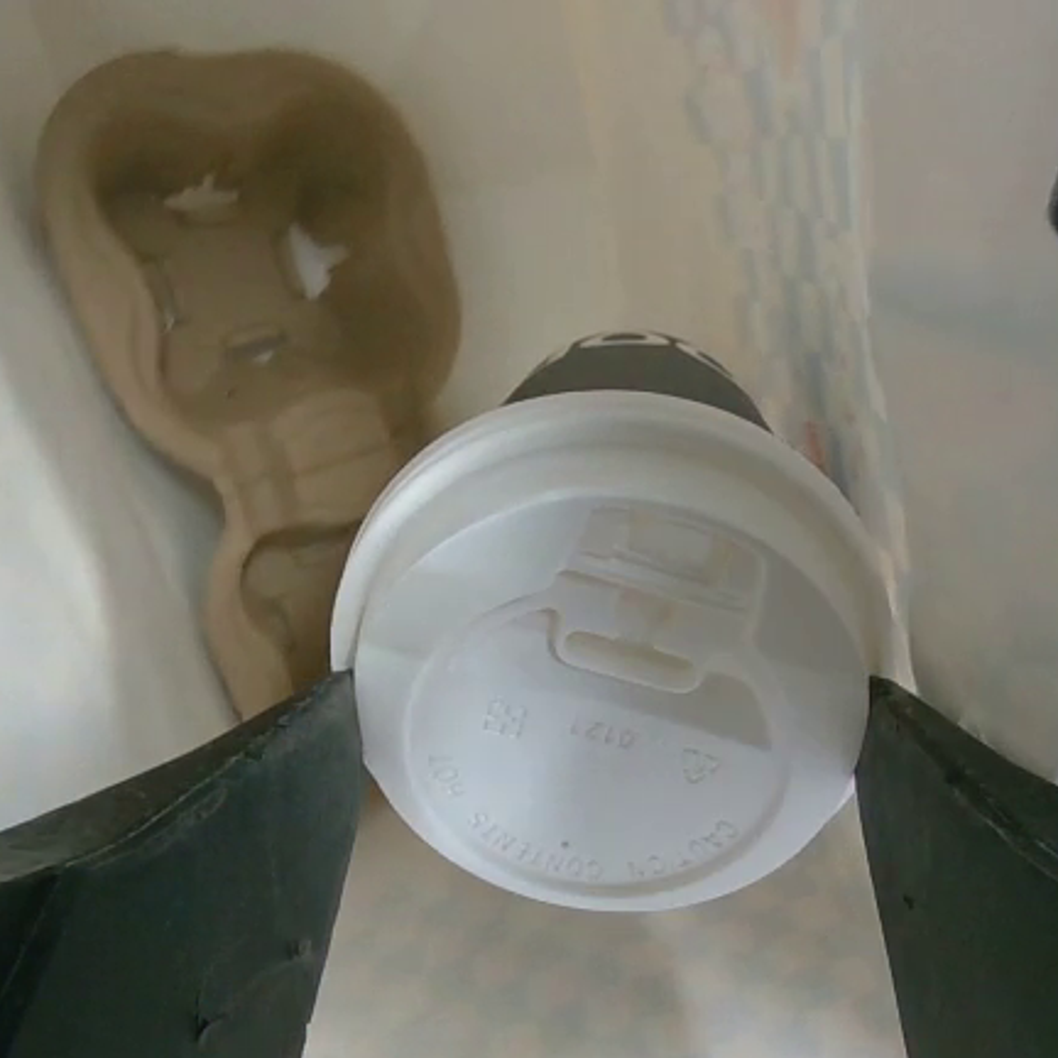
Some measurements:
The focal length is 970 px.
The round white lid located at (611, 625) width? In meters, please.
Approx. 0.078 m
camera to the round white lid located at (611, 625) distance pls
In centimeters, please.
Approx. 13.6 cm
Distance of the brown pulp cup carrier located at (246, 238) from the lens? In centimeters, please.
Approx. 30.2 cm
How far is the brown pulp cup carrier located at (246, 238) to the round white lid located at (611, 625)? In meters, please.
Approx. 0.235 m
